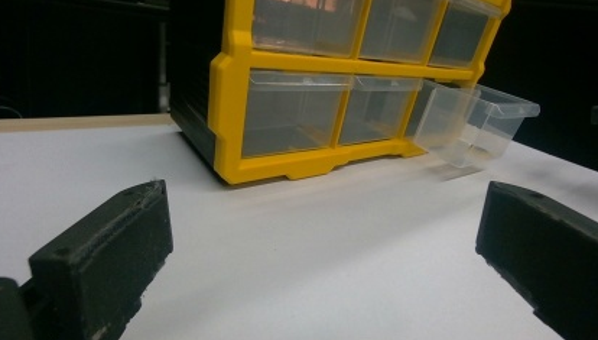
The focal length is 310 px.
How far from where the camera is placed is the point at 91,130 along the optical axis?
1.124 ft

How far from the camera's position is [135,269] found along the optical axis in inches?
2.73

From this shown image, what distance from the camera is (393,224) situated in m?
0.28

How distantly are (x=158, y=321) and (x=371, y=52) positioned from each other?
0.972 feet

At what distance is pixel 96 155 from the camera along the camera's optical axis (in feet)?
0.99

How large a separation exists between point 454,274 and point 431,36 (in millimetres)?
268

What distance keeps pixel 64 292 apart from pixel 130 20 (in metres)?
1.09

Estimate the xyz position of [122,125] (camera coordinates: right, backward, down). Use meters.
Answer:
(-0.210, -0.368, -0.053)

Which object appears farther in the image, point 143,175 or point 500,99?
point 500,99

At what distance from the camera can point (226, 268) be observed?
0.21m

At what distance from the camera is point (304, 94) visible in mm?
301

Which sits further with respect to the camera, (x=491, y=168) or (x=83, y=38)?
(x=83, y=38)

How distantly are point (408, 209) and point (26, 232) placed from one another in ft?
1.01

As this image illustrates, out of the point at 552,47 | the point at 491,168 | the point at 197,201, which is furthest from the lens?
the point at 552,47

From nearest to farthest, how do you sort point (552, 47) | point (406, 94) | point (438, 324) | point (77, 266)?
point (77, 266)
point (438, 324)
point (406, 94)
point (552, 47)

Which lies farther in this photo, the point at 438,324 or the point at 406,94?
the point at 406,94

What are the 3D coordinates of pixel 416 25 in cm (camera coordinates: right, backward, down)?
(12.8, -34.2, -15.8)

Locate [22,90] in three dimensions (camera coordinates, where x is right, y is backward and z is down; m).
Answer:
(-0.773, -0.862, -0.222)

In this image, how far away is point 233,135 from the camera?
0.854 ft

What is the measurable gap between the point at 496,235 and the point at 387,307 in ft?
0.44

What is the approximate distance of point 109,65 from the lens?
0.95m

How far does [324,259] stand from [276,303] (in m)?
0.05

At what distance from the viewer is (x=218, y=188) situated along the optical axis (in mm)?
287
